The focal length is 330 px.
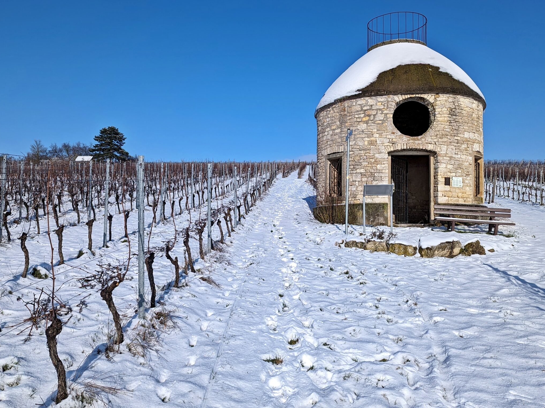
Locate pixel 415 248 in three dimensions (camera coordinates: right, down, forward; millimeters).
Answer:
(3451, 1085, 8359)

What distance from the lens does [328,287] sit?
6032mm

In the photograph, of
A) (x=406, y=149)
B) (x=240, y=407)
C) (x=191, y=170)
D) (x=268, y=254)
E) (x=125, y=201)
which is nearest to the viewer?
(x=240, y=407)

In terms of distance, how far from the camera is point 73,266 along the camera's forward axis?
5.82 meters

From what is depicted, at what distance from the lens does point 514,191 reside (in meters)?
24.9

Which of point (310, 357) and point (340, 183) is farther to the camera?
point (340, 183)

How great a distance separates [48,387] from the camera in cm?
271

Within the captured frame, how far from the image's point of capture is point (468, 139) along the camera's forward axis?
37.0 ft

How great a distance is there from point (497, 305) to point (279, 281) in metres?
3.36

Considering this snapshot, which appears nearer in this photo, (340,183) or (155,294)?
(155,294)

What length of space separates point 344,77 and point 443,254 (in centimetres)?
738

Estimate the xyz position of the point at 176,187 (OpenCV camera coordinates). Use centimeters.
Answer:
(-607, -105, 2053)

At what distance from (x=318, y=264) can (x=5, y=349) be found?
5.73m

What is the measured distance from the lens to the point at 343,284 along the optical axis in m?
6.19

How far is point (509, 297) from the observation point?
17.7 ft

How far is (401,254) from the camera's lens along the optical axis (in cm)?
844

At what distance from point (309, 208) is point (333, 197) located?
4.86 meters

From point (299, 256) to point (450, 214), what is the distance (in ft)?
18.5

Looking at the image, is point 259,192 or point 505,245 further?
point 259,192

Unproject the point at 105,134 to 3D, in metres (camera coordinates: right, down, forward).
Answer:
(-17.54, -7.32, 33.60)

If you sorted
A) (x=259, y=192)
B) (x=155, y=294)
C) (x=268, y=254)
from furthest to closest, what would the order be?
(x=259, y=192) > (x=268, y=254) > (x=155, y=294)

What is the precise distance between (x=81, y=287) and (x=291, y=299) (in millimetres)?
3283

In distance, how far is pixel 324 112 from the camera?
12.5 m
